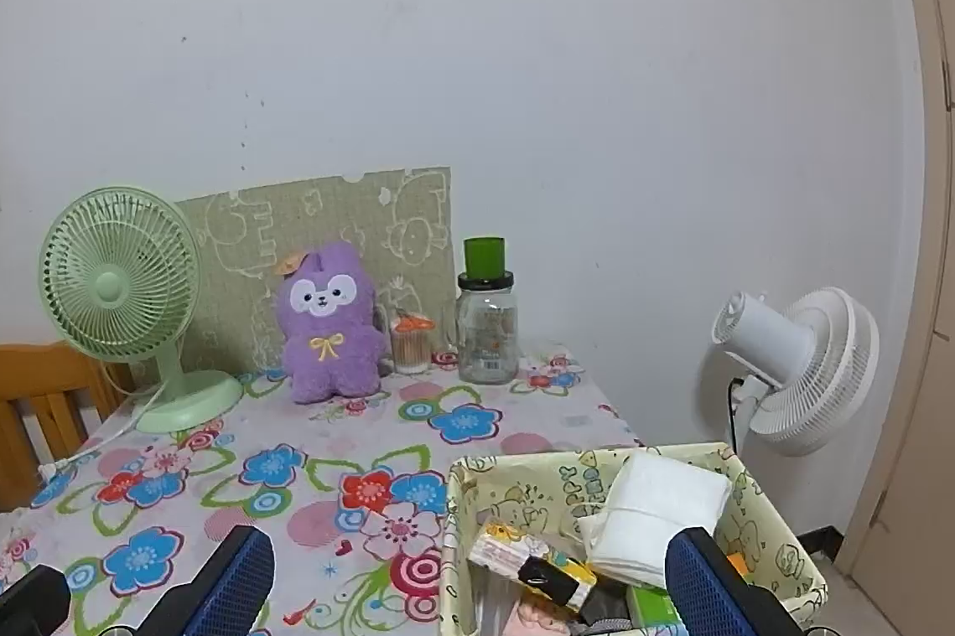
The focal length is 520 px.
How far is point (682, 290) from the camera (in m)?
0.831
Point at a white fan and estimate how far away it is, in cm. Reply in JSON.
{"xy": [809, 358], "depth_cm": 67.9}
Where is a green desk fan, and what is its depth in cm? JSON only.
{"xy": [120, 275], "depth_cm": 47.7}
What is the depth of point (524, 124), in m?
0.692
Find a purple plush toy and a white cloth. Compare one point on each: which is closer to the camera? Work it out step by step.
Purple plush toy: pixel (325, 302), depth ~ 66.1 cm
White cloth: pixel (656, 498), depth ~ 28.4 cm
Compare the depths: 28.4 < 66.1
Answer: white cloth
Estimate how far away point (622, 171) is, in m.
0.737
